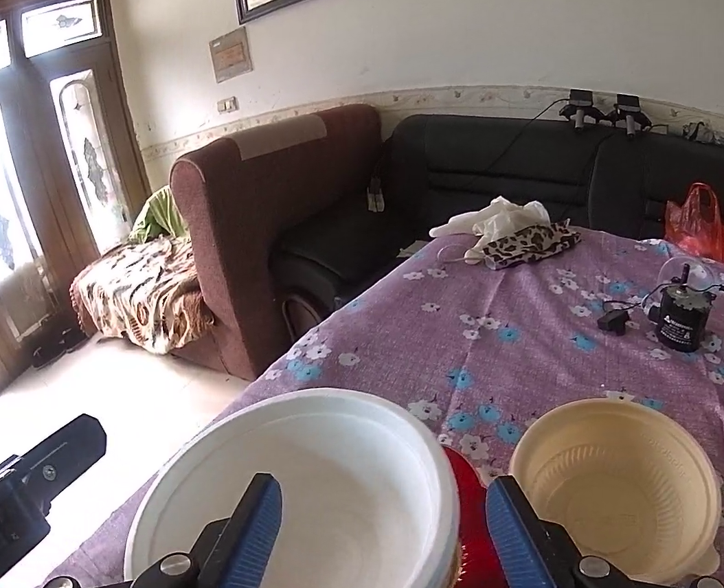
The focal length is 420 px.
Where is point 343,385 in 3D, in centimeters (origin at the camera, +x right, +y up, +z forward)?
(-1.7, -8.2, 37.4)

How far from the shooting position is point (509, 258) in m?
0.549

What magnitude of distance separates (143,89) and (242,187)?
2.177 meters

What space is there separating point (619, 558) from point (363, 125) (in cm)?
181.4

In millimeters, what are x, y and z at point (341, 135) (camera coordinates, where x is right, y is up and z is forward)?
(-85, 645, 1626)

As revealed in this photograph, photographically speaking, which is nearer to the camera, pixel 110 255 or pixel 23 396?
pixel 23 396

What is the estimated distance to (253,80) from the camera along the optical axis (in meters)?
2.132

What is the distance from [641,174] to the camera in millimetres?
1143

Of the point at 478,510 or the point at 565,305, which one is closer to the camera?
the point at 478,510

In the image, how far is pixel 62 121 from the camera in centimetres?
225.5

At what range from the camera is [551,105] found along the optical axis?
4.716 ft

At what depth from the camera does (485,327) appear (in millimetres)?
437

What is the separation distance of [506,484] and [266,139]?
4.643 feet

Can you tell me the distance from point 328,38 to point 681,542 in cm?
218.8

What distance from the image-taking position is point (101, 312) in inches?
78.92

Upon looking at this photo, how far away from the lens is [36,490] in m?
0.090

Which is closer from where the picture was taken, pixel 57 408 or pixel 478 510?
pixel 478 510
